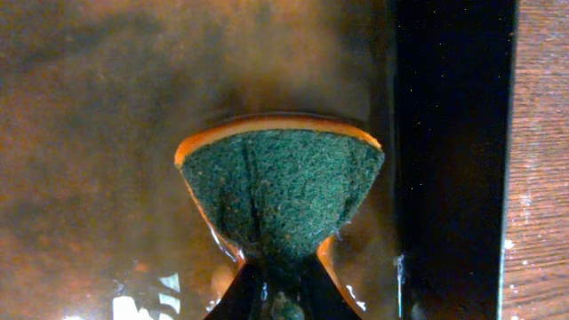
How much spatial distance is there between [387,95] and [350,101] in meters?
0.013

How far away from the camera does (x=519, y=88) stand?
0.364 ft

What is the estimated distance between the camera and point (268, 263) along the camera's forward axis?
0.263 feet

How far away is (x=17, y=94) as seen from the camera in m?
0.092

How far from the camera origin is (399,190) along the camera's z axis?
0.351ft

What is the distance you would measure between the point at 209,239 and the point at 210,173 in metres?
0.034

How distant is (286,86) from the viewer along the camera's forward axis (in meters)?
0.100

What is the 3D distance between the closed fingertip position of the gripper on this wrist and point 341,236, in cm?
2.7

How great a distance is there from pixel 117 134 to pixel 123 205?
0.025 meters

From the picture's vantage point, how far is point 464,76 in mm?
73

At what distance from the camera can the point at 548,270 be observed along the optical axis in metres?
0.124

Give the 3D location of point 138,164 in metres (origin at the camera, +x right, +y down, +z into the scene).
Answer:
(-0.050, 0.001, 0.099)

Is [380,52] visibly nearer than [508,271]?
Yes

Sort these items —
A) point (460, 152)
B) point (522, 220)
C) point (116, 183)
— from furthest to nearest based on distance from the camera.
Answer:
point (522, 220), point (116, 183), point (460, 152)

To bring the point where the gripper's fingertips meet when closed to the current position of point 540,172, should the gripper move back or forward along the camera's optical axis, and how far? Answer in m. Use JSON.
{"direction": "forward", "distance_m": 0.022}

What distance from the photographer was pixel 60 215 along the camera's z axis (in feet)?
0.324

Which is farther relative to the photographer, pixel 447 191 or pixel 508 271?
pixel 508 271

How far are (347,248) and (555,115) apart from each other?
0.323ft

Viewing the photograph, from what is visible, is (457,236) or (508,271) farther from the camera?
(508,271)

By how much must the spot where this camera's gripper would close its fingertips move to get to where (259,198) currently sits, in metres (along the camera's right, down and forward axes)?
(-0.006, -0.023, -0.015)

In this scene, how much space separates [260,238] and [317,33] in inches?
2.75

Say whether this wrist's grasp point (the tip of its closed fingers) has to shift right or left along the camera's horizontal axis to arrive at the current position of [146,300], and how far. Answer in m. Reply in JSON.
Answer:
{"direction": "left", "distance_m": 0.050}

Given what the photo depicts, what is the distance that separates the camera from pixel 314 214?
8.2 centimetres

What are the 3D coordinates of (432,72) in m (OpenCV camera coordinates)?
(0.043, -0.026, 0.084)

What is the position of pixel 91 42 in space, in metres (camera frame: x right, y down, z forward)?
(-0.062, -0.038, 0.092)

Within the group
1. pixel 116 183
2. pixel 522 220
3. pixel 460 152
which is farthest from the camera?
pixel 522 220
